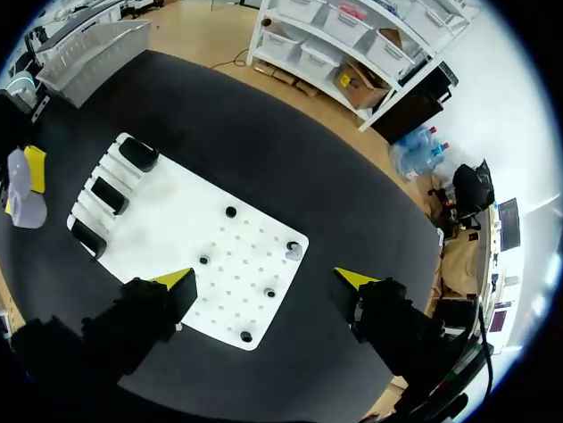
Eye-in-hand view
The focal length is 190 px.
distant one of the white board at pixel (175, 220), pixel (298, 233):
pixel (298, 233)
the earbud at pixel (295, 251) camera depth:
184 millimeters
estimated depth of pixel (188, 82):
230 millimeters
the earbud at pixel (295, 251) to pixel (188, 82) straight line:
305 millimeters
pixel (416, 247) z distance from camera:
306 millimeters
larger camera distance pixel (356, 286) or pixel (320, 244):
pixel (320, 244)
